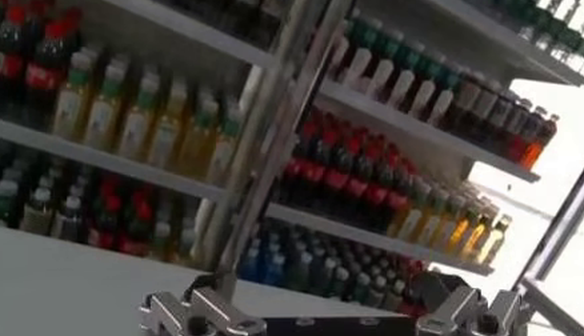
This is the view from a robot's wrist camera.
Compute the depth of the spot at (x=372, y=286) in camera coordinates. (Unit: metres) 1.380
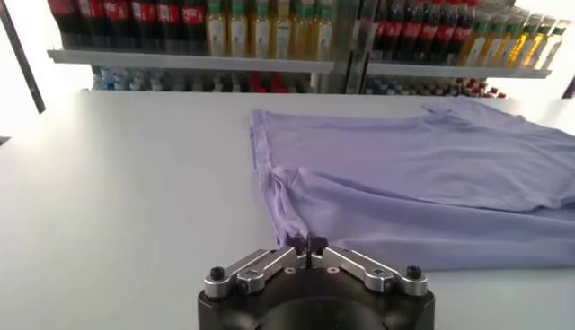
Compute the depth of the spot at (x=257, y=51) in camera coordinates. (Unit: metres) 0.989
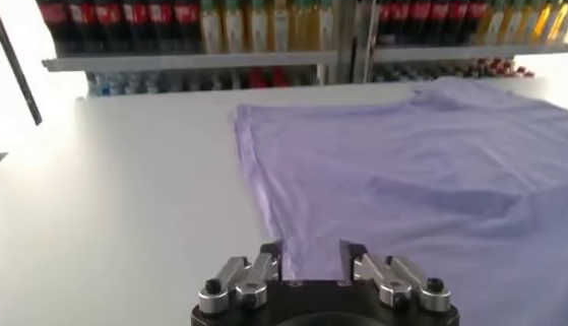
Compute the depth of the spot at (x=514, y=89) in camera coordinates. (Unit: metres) 0.629
